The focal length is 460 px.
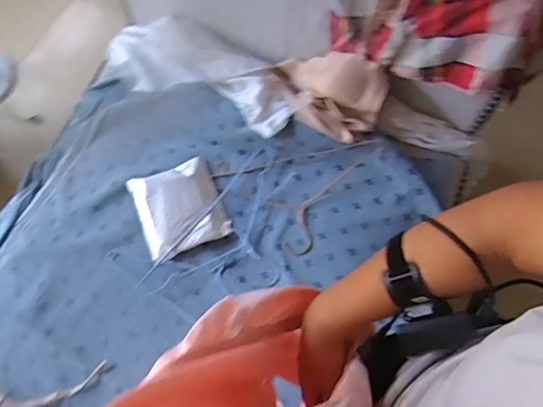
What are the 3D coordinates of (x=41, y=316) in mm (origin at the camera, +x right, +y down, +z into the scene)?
(-449, 221, 923)

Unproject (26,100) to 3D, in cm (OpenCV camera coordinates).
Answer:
(-98.7, -41.5, 186.4)

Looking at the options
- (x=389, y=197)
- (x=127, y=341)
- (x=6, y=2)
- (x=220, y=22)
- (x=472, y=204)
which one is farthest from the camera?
(x=6, y=2)

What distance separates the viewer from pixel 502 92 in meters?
0.924

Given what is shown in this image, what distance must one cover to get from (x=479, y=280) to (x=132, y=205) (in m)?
0.765

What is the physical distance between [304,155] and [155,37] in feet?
1.599

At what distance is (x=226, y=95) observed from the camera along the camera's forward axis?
105.7 centimetres

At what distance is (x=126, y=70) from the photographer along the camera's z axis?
1139 millimetres

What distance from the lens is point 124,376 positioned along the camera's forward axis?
87.7cm

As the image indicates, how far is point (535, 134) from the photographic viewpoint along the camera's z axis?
125.4 cm

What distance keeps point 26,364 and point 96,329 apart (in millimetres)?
139

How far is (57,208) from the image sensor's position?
1026 mm

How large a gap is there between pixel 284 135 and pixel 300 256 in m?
0.261

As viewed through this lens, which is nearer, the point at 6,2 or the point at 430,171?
the point at 430,171

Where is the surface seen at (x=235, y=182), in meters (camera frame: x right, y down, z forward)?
(-0.077, -0.045, 1.008)

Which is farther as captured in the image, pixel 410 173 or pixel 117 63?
pixel 117 63

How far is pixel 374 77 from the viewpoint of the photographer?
0.975 meters

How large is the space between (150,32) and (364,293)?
3.076ft

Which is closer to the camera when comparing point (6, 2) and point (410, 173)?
point (410, 173)

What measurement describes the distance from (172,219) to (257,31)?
476mm

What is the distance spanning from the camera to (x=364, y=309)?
1.541 ft

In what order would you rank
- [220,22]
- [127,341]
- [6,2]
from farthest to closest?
[6,2] > [220,22] > [127,341]

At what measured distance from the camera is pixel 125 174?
1024 mm
